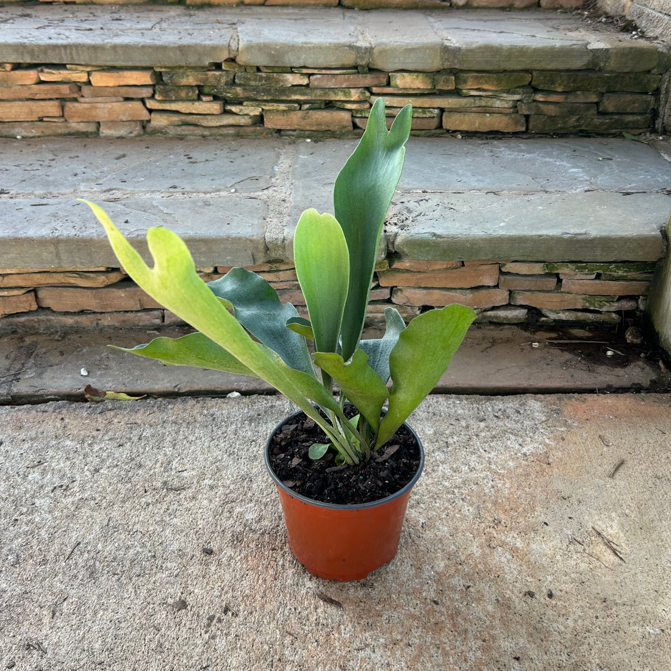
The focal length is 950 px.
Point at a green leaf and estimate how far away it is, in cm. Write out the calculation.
Pixel: (368, 207)
Endpoints: (346, 360), (382, 100)
Size in the image = √((382 − 346)² + (360 − 100)²) = 262 px
True size ≈ 25.9 cm
Depth = focal length × true size / size in the image = 950 × 25.9 / 262 = 93.9 cm
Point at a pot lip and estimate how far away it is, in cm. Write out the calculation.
Pixel: (341, 505)
Endpoints: (266, 469), (414, 484)
Size in the image = √((414 − 266)² + (484 − 469)²) = 149 px
True size ≈ 15.1 cm
Depth = focal length × true size / size in the image = 950 × 15.1 / 149 = 96.3 cm
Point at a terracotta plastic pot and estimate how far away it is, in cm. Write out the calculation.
Pixel: (342, 528)
Endpoints: (284, 521), (400, 534)
Size in the image = √((400 − 284)² + (534 − 521)²) = 117 px
True size ≈ 12.3 cm
Depth = focal length × true size / size in the image = 950 × 12.3 / 117 = 99.9 cm
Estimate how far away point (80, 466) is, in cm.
119.5
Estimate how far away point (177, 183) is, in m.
1.484
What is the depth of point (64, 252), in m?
1.335
